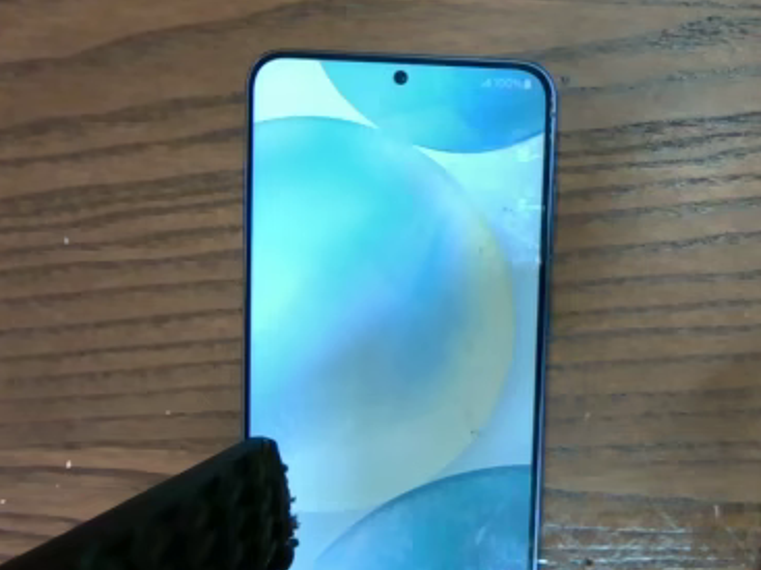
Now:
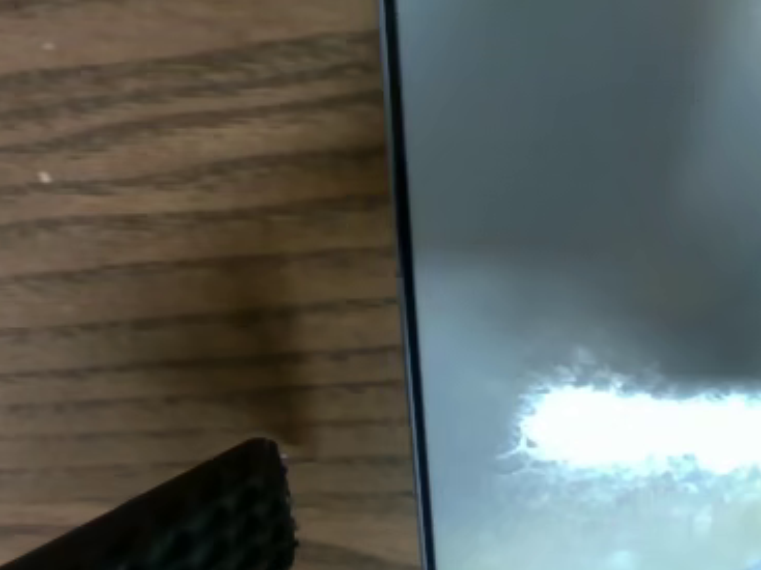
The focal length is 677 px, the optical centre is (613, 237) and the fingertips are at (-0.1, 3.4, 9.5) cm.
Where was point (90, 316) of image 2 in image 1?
[72, 320]
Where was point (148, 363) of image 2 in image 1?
[97, 349]
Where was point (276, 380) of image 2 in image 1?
[172, 360]
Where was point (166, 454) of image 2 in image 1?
[95, 412]
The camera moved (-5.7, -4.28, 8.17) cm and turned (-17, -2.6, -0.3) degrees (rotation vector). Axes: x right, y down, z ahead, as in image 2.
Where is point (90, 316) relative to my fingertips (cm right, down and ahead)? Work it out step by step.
Same point in image 1: (72, 320)
Lens distortion: small
With the camera's turn undone = (72, 320) rotated by (17, 2.6, 0.3) degrees = (116, 115)
Shift in y = 115 − 316 = -201 px
Pixels from centre = 115 − 237 = -122 px
Depth = (focal length × move down − pixels from centre × move ahead) ÷ shift = (677 × (-4.28) − (-122) × 8.17) ÷ (-201) = (-2897.56 − (-996.74)) ÷ (-201) = -1900.82 ÷ (-201) = 9.5 cm
Right of the camera = (x − centre x) × depth ÷ focal length = (90 − 613) × 9.5 ÷ 677 = -7.3 cm
Down from the camera = (y − centre y) × depth ÷ focal length = (316 − 237) × 9.5 ÷ 677 = 1.1 cm
Offset = (right, down, depth) − fingertips = (-7.3, 1.1, 9.5) − (-0.1, 3.4, 9.5) = (-7.2, -2.3, 0.0) cm
Between the fingers? no
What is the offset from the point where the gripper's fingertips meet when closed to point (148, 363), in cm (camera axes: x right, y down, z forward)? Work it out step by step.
Same point in image 1: (97, 349)
Lens distortion: small
With the camera's turn undone = (97, 349) rotated by (17, 2.6, 0.3) degrees = (146, 144)
Shift in y = 144 − 363 = -219 px
Pixels from centre = 144 − 237 = -93 px
Depth = (focal length × move down − pixels from centre × move ahead) ÷ shift = (677 × (-4.28) − (-93) × 8.17) ÷ (-219) = (-2897.56 − (-759.81)) ÷ (-219) = -2137.75 ÷ (-219) = 9.8 cm
Right of the camera = (x − centre x) × depth ÷ focal length = (148 − 613) × 9.8 ÷ 677 = -6.7 cm
Down from the camera = (y − centre y) × depth ÷ focal length = (363 − 237) × 9.8 ÷ 677 = 1.8 cm
Offset = (right, down, depth) − fingertips = (-6.7, 1.8, 9.8) − (-0.1, 3.4, 9.5) = (-6.6, -1.6, 0.3) cm
Between the fingers? no
